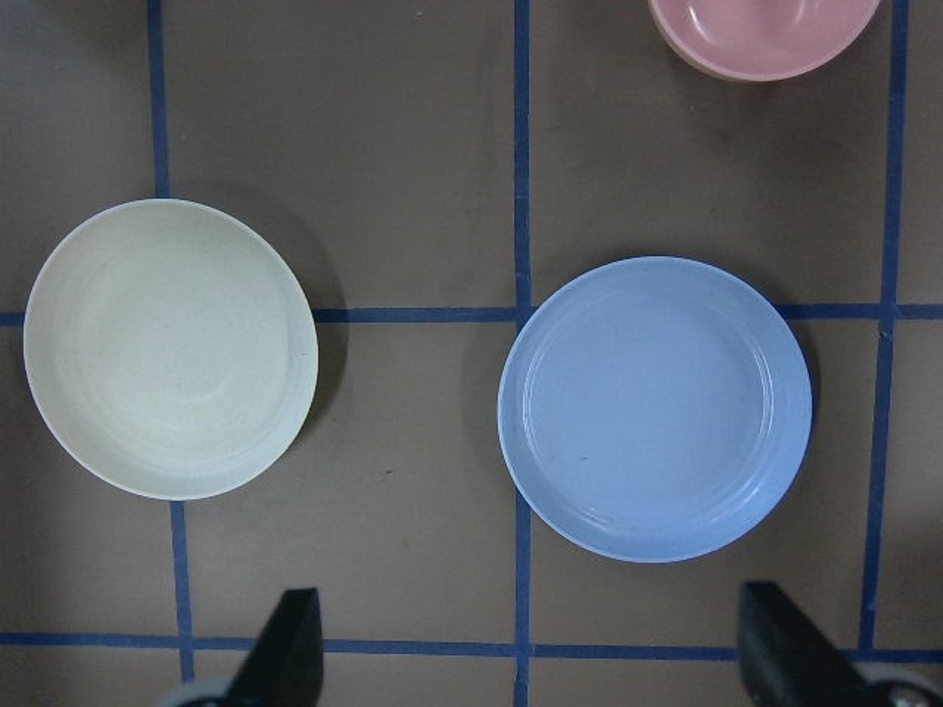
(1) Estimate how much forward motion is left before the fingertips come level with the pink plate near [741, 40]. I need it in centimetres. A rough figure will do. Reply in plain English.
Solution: The remaining forward travel before the fingers are even with the pink plate near [741, 40] is 30 centimetres.
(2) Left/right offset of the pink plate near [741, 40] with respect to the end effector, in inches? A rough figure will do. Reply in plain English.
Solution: The lateral move that lines the hand up with the pink plate near [741, 40] is 6 inches to the right.
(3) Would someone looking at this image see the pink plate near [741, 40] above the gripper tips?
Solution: Yes.
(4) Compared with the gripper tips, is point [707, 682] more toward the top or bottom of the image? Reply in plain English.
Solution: Point [707, 682] is nearer the bottom of the image than the gripper tips.
